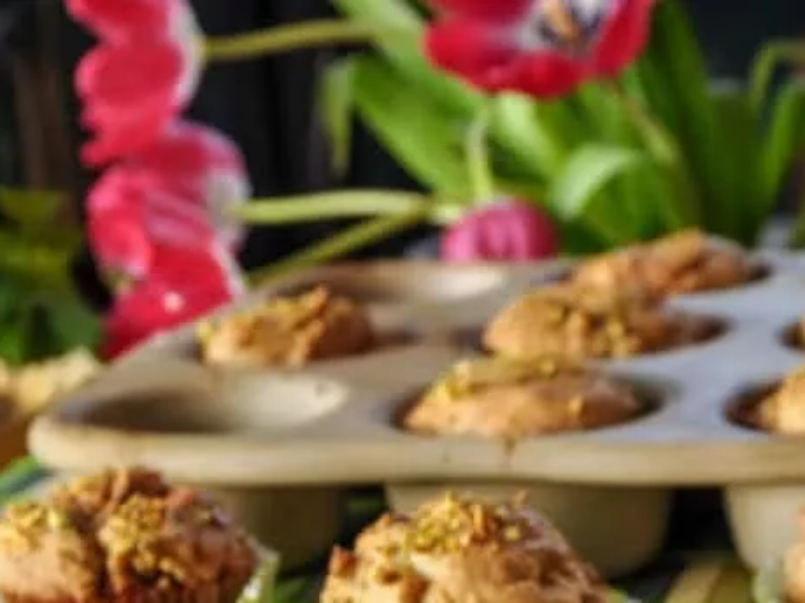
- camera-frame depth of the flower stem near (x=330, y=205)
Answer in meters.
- 1.200 m
